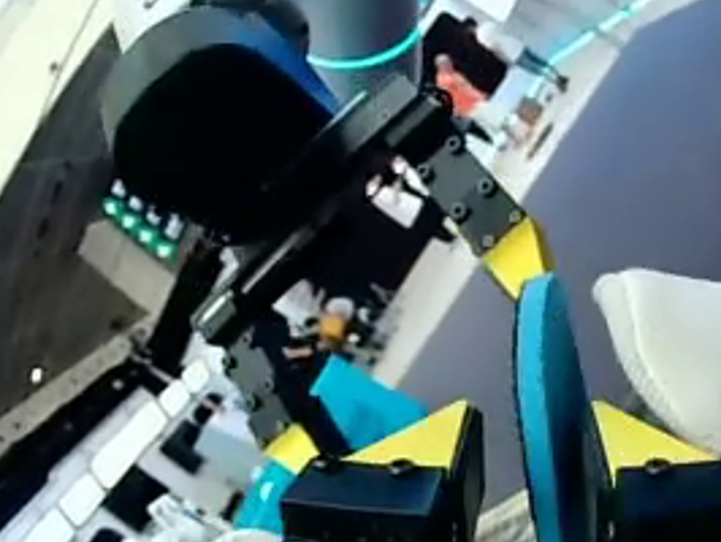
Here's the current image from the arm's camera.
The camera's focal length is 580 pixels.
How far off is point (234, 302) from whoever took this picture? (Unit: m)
Approx. 0.222 m.
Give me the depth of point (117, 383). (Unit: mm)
Approx. 7090 mm.
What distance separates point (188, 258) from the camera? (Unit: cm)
Approx. 718.3 cm.
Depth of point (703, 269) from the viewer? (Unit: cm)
Approx. 29.2 cm.
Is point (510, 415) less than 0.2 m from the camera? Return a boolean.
False
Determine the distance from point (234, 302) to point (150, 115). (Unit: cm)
Approx. 8.1 cm.
